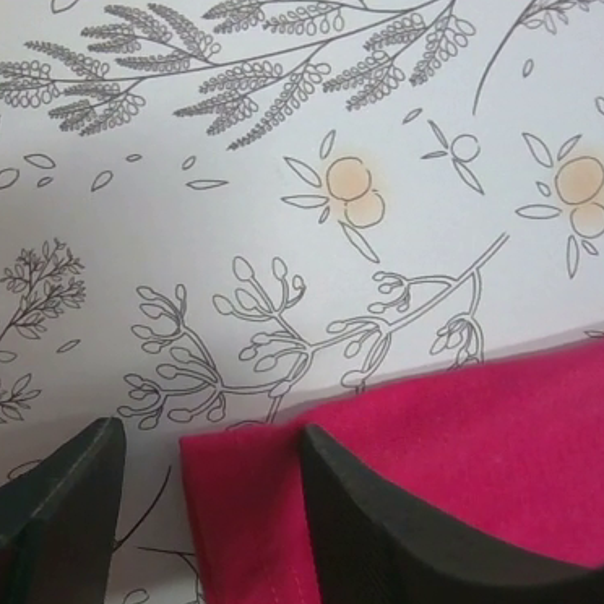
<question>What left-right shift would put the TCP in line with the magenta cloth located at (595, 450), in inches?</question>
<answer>right 3.9</answer>
